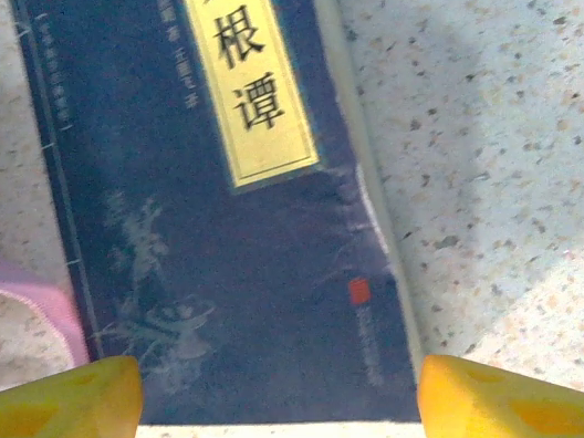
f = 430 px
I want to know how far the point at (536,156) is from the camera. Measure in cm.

Roughly 13.0 cm from the viewpoint.

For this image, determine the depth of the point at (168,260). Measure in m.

The camera is 0.156 m from the point at (168,260).

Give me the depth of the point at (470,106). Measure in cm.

About 13.4 cm from the camera.

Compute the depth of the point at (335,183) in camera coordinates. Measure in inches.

Somewhere near 5.1 in.

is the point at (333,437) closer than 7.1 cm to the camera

No

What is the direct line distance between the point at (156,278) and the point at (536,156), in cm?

Somewhere around 13.2 cm.

